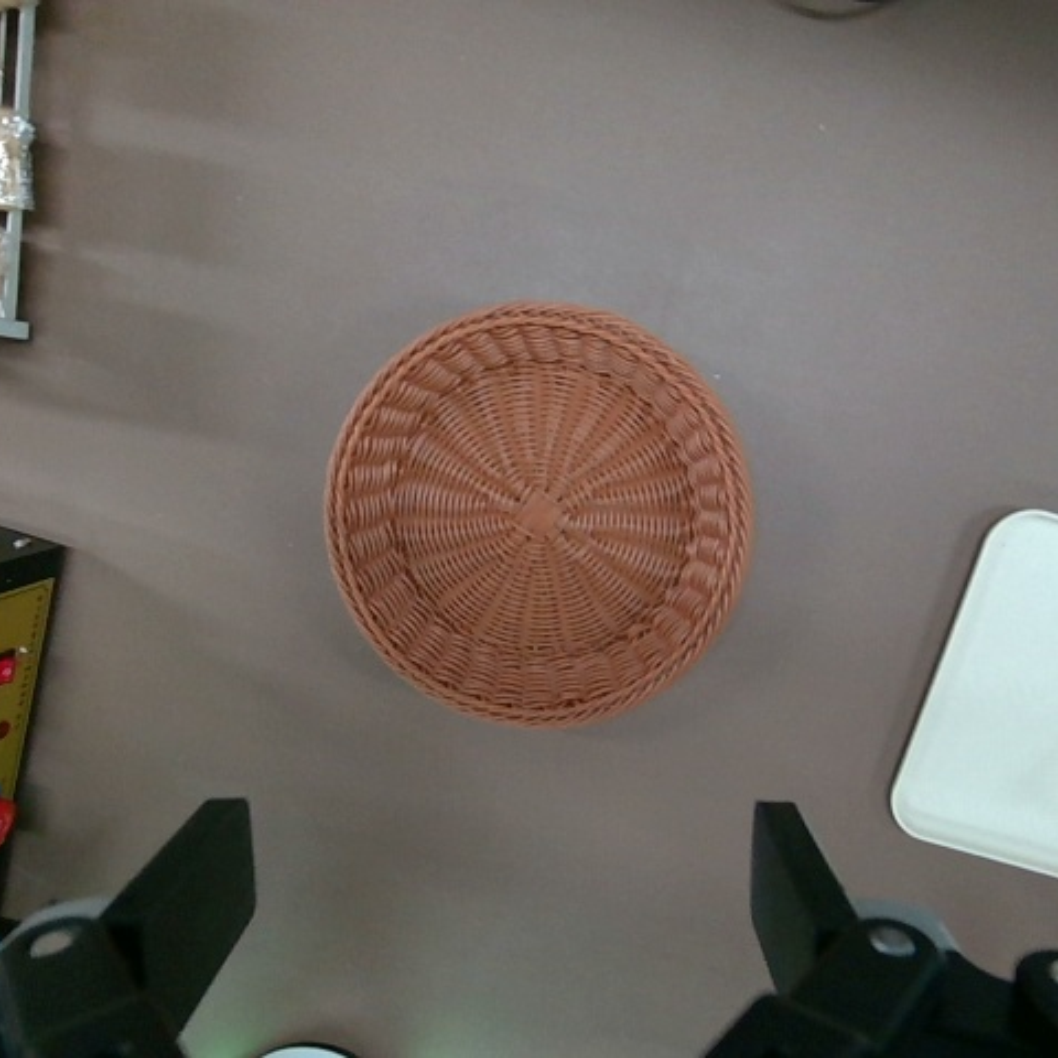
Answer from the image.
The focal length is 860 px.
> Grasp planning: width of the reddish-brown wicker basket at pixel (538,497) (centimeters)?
29.0 centimeters
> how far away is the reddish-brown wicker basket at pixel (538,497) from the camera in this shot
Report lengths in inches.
24.5 inches
